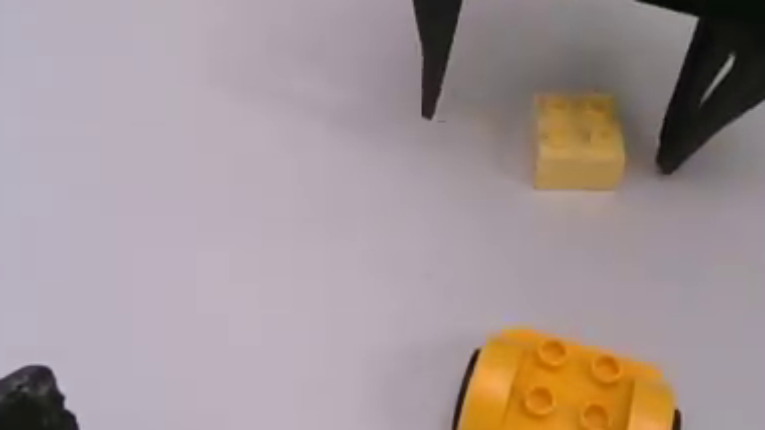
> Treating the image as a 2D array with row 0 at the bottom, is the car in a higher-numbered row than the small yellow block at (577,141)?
no
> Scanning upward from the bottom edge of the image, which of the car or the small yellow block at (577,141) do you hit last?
the small yellow block
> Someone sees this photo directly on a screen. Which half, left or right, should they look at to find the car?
right
